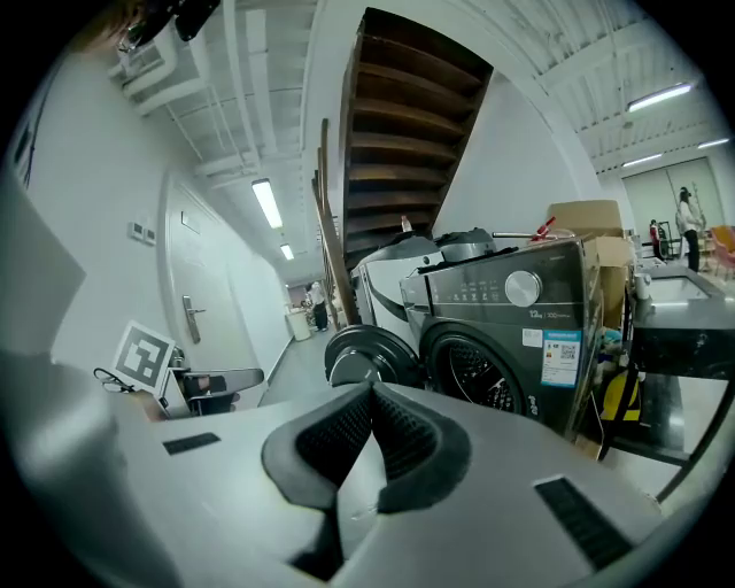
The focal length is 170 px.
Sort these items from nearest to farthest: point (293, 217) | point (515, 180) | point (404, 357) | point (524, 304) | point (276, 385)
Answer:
point (524, 304) < point (404, 357) < point (515, 180) < point (276, 385) < point (293, 217)

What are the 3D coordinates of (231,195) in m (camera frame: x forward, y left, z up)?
(2.003, 2.085, 1.527)

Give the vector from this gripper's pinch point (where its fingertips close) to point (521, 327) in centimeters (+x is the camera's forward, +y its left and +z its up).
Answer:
(16.9, -30.6, -0.8)

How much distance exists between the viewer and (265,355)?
235.0 centimetres

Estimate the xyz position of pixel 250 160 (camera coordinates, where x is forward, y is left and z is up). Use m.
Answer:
(1.298, 1.209, 1.394)

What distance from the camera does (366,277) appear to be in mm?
1232

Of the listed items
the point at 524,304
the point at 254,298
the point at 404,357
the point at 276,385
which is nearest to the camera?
the point at 524,304

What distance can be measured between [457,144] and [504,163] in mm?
601

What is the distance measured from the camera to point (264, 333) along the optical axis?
2603 mm

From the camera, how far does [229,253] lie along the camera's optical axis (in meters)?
1.945

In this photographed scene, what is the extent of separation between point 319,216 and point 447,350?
206.6cm

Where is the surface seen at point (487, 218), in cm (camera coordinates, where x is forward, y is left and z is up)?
(154.5, -124.3, 82.5)

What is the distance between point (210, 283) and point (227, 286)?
386 millimetres

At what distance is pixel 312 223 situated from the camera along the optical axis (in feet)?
11.495

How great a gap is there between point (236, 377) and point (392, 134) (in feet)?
6.370

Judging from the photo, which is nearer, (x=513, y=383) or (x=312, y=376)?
(x=513, y=383)

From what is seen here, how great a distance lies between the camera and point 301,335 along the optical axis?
4214mm

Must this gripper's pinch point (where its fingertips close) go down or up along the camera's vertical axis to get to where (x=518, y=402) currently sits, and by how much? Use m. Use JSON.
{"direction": "down", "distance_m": 0.200}

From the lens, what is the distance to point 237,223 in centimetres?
236.7

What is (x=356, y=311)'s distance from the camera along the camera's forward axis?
6.934ft

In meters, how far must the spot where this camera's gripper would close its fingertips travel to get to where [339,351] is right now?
0.705

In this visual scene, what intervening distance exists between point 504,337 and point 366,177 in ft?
5.390

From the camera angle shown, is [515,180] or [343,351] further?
[515,180]

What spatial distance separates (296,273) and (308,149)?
3.188m

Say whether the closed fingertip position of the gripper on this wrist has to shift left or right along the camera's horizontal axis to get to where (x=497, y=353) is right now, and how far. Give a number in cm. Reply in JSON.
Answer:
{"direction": "right", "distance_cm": 30.9}

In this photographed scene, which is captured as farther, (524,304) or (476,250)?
(476,250)

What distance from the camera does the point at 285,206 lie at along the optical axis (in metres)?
2.784
